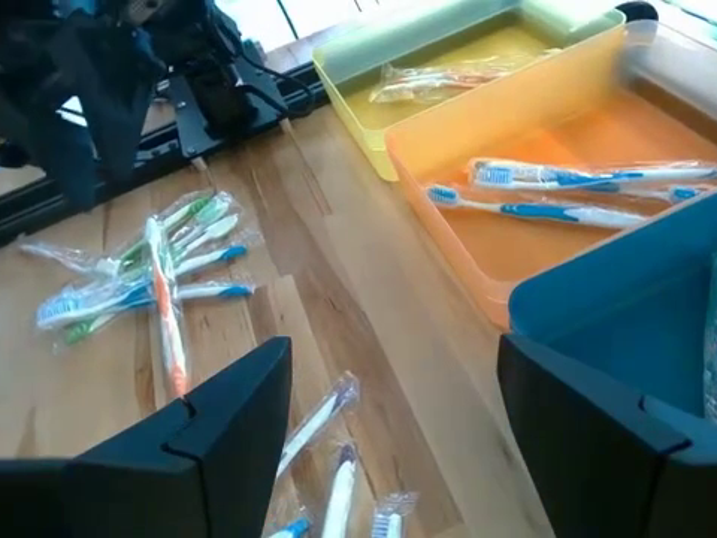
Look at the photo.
end effector tip to the orange tray seen at [638, 97] distance: 44.6 centimetres
lateral move to align with the toothbrush seen at [572, 214]: 15.3 centimetres to the right
the toothbrush seen at [572, 214] depth along approach from the fingertips: 26.4 centimetres
